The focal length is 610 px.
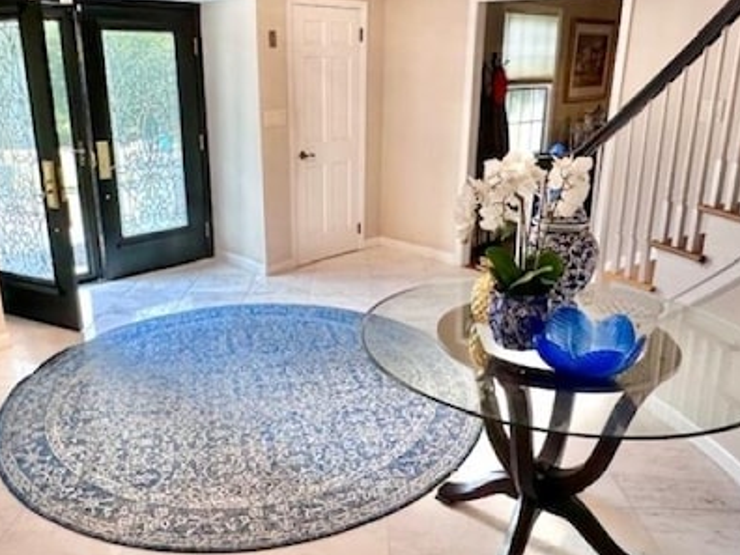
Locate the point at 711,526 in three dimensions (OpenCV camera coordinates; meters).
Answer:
(1.17, 0.86, 2.26)

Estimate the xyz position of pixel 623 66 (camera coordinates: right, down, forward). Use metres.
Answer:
(1.49, -1.26, 3.75)

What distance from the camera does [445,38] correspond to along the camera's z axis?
4.56 meters

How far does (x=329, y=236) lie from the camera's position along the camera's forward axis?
5060 mm

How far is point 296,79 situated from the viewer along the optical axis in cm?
441

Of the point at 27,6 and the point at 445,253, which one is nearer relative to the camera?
the point at 27,6

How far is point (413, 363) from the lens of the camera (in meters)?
2.00

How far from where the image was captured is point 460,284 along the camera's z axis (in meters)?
2.75

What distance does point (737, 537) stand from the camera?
2.21m

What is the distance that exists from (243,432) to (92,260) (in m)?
2.49

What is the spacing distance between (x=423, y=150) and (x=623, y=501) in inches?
127

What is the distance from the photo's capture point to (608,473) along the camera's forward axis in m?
2.50

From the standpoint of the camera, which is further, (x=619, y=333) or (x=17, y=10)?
(x=17, y=10)

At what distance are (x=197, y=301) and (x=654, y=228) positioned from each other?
2.81 meters

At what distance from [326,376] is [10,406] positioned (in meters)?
1.53

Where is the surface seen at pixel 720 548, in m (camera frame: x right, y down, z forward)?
(1.15, 0.89, 2.15)

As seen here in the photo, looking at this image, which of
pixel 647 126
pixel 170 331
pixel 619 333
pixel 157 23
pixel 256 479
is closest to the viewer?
pixel 619 333

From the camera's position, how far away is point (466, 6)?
4.40 metres

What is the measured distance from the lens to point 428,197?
502 centimetres

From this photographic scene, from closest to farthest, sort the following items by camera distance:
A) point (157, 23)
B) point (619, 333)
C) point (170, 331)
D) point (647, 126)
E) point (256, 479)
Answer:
1. point (619, 333)
2. point (256, 479)
3. point (647, 126)
4. point (170, 331)
5. point (157, 23)

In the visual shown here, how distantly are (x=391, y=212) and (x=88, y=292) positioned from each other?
2.55 meters

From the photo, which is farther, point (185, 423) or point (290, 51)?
point (290, 51)

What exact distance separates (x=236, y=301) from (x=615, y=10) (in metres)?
4.53
